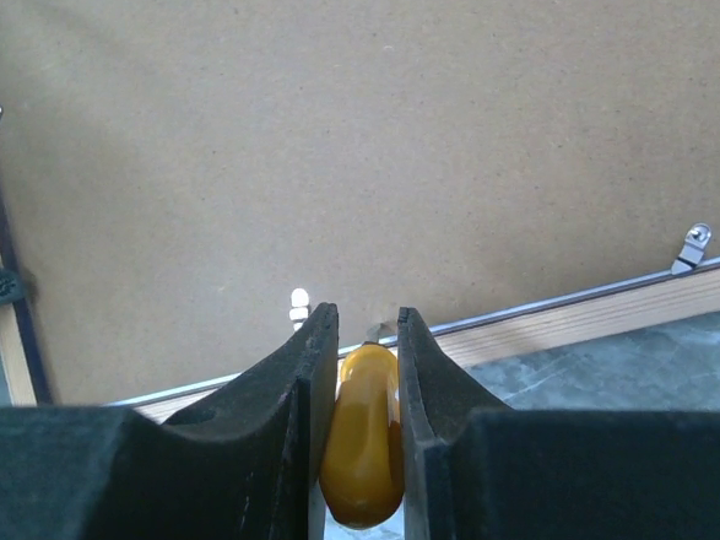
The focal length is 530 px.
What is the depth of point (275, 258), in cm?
24.2
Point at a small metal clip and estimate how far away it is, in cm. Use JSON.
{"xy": [699, 235], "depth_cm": 20.4}
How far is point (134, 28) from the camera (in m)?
0.258
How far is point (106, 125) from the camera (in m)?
0.261
